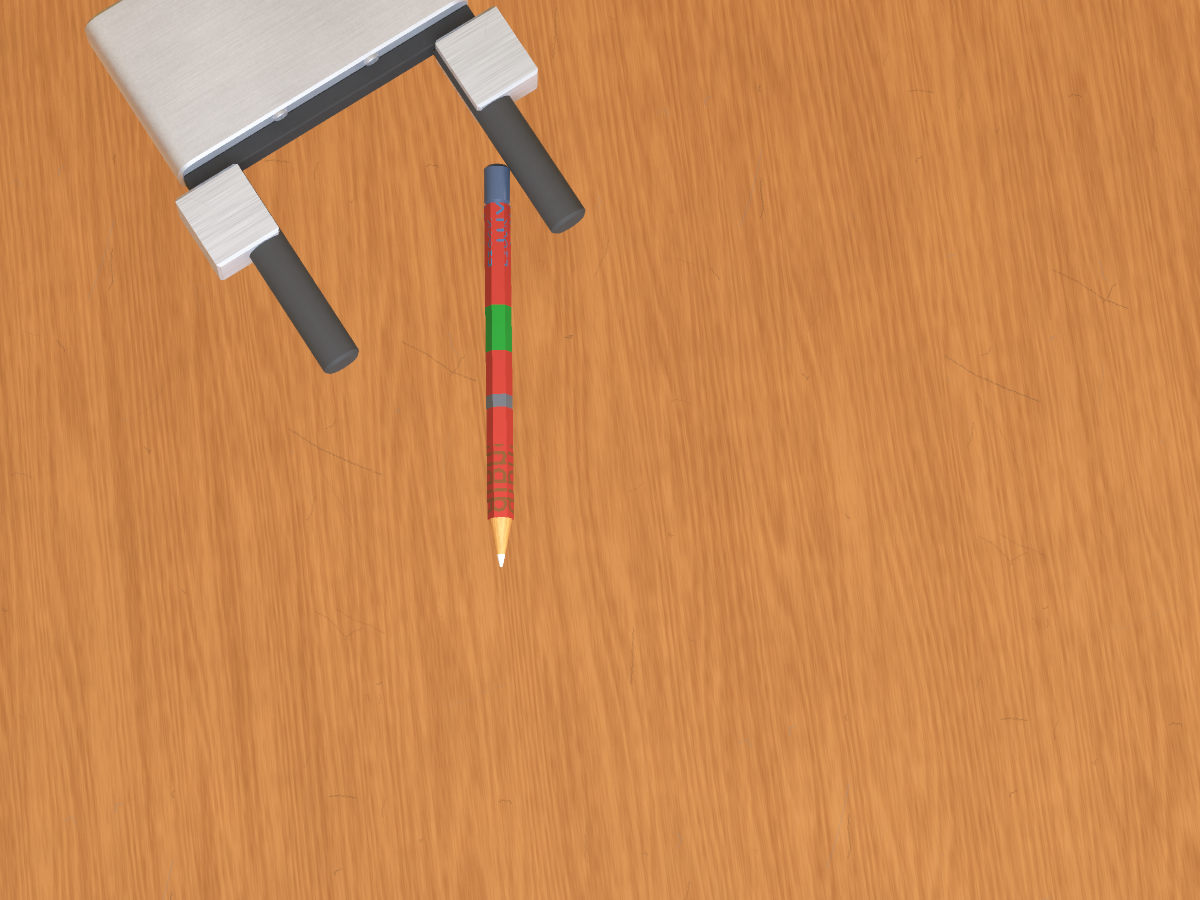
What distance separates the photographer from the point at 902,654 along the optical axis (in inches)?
91.39

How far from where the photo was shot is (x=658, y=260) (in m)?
2.383

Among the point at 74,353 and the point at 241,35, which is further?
the point at 74,353

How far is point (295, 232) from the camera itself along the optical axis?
2.386 metres

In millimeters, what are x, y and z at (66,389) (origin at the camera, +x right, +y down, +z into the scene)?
(-297, -34, 2359)

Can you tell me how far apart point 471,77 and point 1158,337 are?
3.579 feet

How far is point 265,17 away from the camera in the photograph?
1.342 m

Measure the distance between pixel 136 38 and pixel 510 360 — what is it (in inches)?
6.16

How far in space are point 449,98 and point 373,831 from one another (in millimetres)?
424

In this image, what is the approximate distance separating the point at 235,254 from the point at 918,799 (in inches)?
41.03

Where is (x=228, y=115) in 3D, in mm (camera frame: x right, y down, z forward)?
(-117, -105, 1335)

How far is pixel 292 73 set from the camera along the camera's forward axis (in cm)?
133.8

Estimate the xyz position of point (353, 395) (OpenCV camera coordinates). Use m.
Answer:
(-0.137, -0.030, 2.360)

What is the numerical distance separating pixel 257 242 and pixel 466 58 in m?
0.089

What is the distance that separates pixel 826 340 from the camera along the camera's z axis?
2371 millimetres

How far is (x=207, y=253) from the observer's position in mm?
1333

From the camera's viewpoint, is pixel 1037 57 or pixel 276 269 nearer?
pixel 276 269

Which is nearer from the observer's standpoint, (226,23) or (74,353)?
(226,23)

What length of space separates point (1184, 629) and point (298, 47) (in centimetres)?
109.4

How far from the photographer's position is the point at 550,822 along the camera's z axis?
229.4cm

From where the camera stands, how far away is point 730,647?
7.617 feet
